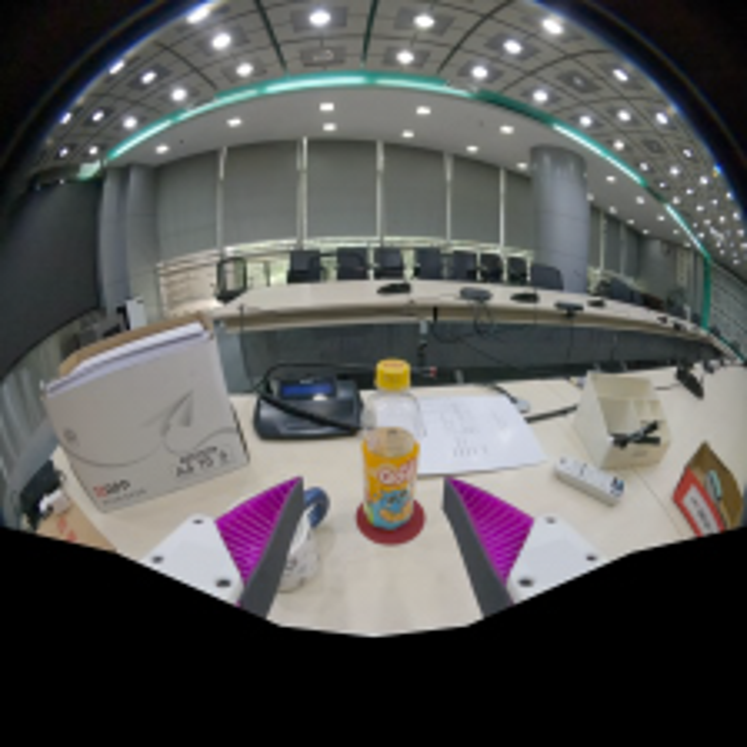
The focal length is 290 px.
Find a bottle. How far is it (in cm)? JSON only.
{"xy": [391, 425], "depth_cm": 26.0}
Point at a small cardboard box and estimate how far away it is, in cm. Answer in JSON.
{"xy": [611, 405], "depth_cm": 41.6}
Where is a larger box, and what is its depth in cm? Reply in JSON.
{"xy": [145, 415], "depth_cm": 28.9}
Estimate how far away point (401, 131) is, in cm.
344.5
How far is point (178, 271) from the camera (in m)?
3.926
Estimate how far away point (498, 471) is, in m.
0.413
